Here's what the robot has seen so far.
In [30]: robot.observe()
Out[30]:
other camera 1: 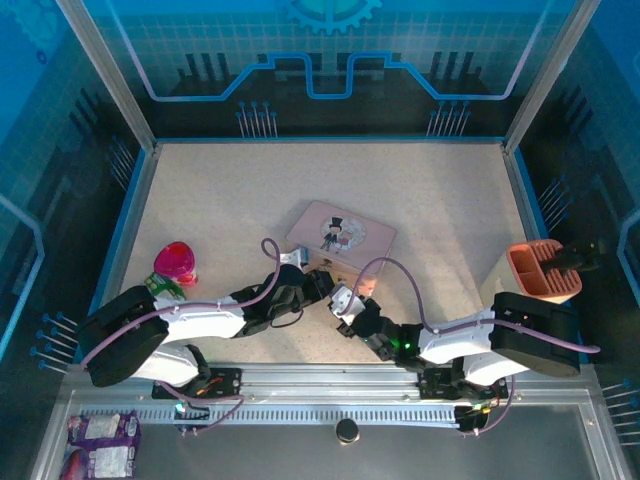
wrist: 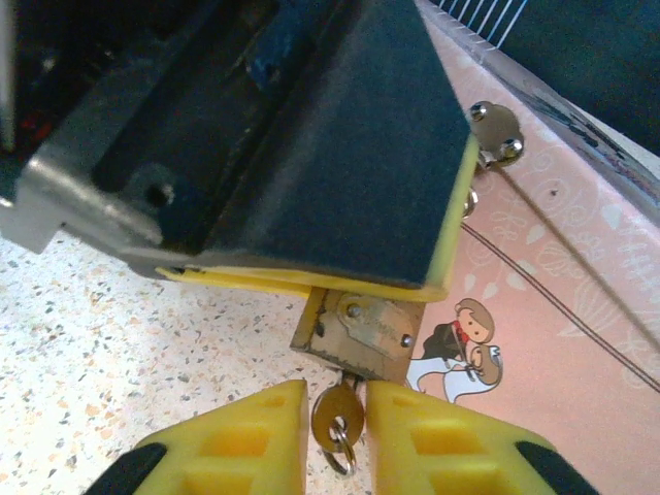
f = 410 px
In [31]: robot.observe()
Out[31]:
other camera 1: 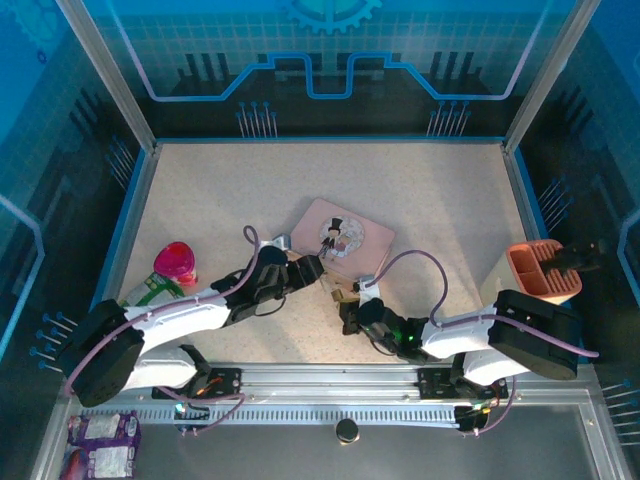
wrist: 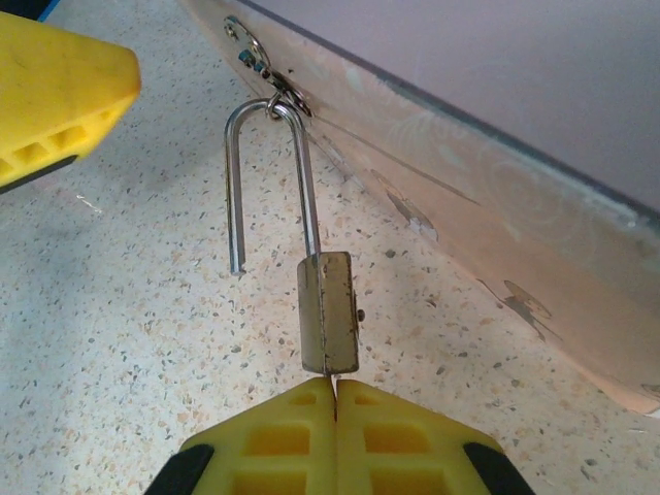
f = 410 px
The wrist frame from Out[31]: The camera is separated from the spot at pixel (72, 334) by 21 centimetres.
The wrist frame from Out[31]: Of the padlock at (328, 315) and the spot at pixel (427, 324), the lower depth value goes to the padlock at (328, 315).
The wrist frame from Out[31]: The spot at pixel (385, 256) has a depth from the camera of 15 centimetres.
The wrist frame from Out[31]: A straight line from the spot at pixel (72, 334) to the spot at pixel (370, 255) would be 16 centimetres long.
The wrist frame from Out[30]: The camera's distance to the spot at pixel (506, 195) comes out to 11 centimetres.
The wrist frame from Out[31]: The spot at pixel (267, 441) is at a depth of 7 centimetres.
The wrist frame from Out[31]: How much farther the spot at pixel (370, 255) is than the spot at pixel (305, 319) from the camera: 5 centimetres.
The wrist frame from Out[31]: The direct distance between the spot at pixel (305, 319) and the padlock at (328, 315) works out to 1 centimetre.
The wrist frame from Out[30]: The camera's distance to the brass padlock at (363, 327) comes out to 9 centimetres.
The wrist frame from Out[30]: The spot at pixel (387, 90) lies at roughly 6 centimetres from the camera.
